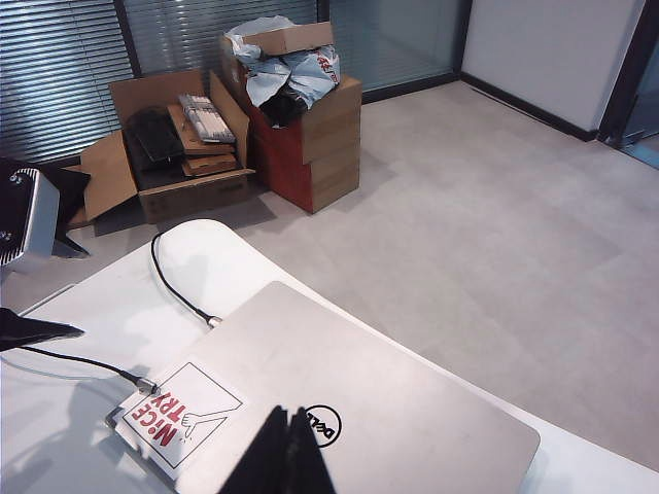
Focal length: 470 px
(1) Find the real distance, not the image one, between the spot at <141, 363> and the spot at <374, 471>.
Options: 52 cm | 14 cm | 7 cm | 27 cm
Solution: 27 cm
(2) I'm checking: the spot at <255, 324> further than 100 cm from the camera?
Options: Yes | No
Solution: No
(3) is the spot at <324, 258> further away than 250 cm from cam
Options: No | Yes
Solution: No
(4) Give me the range from the camera to the spot at <75, 157>.
Options: 358 cm | 1016 cm | 603 cm | 213 cm
Solution: 213 cm
